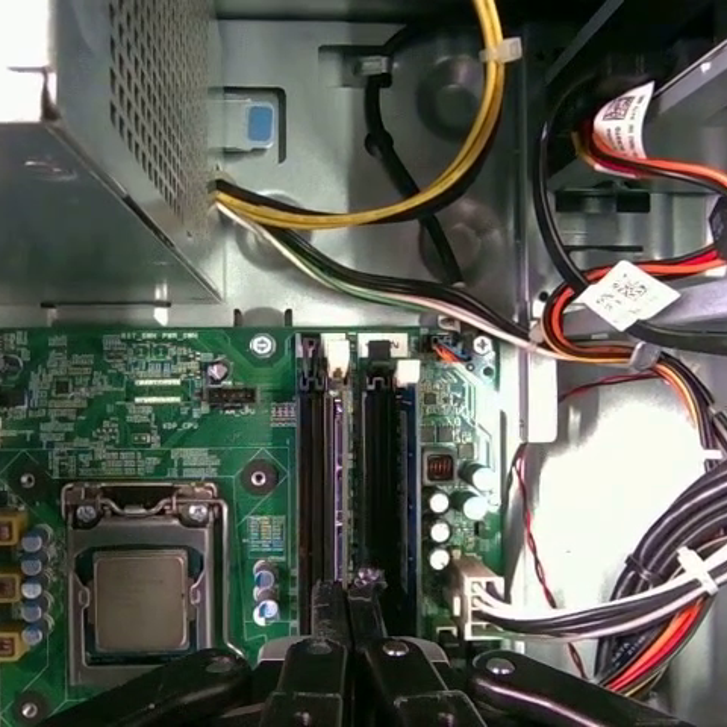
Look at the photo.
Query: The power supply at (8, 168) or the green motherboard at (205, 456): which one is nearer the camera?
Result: power supply
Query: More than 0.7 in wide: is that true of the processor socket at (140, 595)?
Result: Yes.
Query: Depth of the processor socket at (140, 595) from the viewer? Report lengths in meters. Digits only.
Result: 0.190
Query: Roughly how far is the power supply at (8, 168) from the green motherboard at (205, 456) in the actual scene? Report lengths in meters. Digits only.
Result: 0.139
